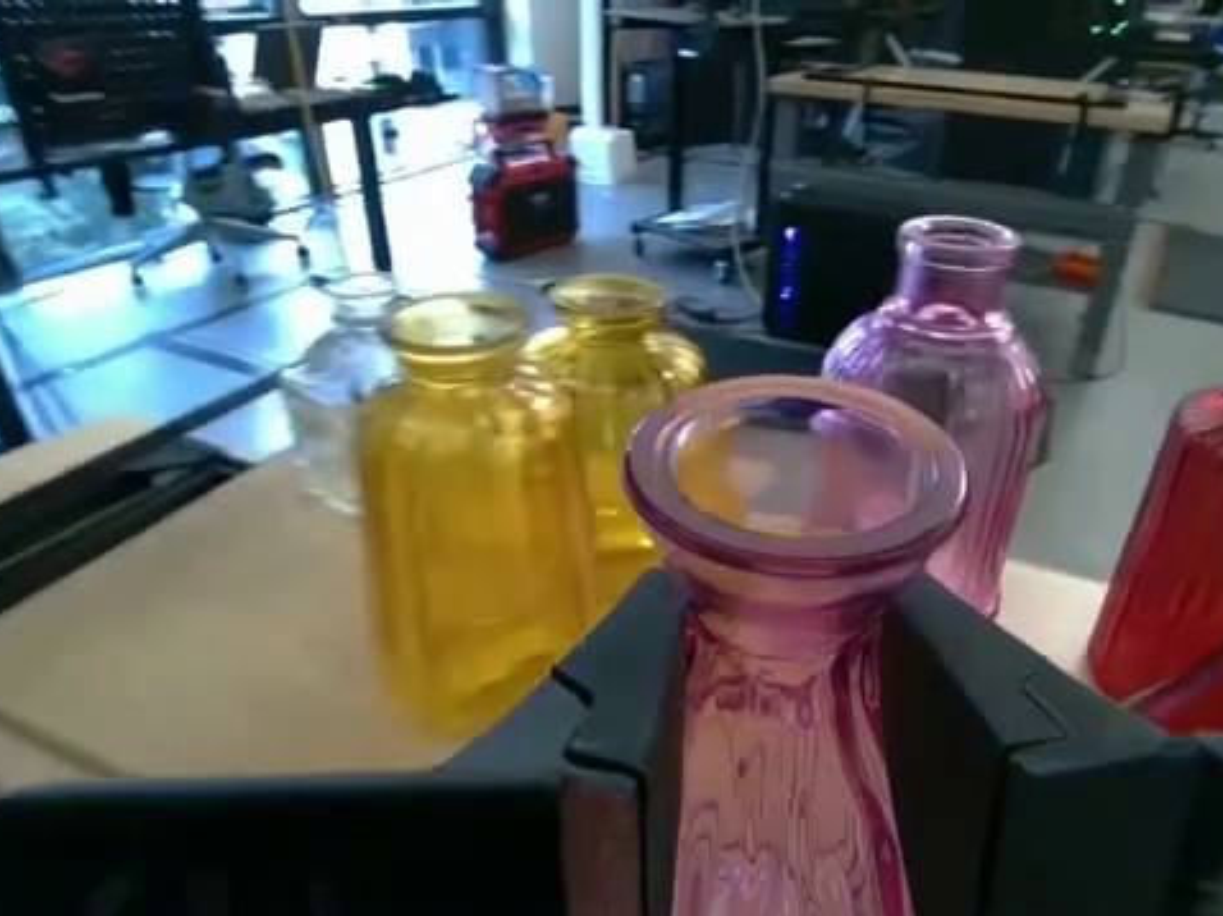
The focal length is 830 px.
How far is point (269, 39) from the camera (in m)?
2.38
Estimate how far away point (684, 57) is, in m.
3.51
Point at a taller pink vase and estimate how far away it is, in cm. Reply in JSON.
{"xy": [930, 349], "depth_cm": 20.9}
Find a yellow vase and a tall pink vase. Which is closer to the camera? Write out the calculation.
Yellow vase: pixel (469, 461), depth ≈ 19.3 cm
Tall pink vase: pixel (794, 477), depth ≈ 10.3 cm
Compare the depths: 10.3 < 19.3
Closer: tall pink vase
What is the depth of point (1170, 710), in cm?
17.9
